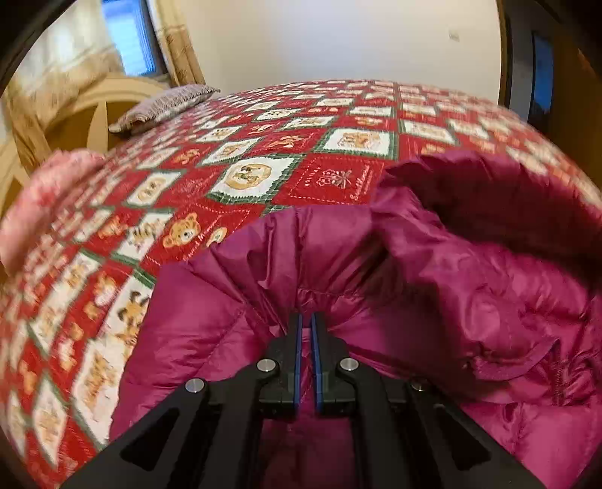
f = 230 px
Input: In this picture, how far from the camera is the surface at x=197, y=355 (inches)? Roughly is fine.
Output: Approximately 4 inches.
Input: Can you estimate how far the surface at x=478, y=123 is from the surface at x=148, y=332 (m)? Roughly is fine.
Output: Approximately 0.60 meters.
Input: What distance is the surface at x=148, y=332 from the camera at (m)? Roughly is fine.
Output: Approximately 0.09 meters.
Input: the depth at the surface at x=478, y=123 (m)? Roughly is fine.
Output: Approximately 0.33 meters.
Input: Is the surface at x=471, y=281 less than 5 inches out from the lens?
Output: Yes.
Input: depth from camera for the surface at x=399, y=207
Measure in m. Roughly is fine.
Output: Approximately 0.09 meters.
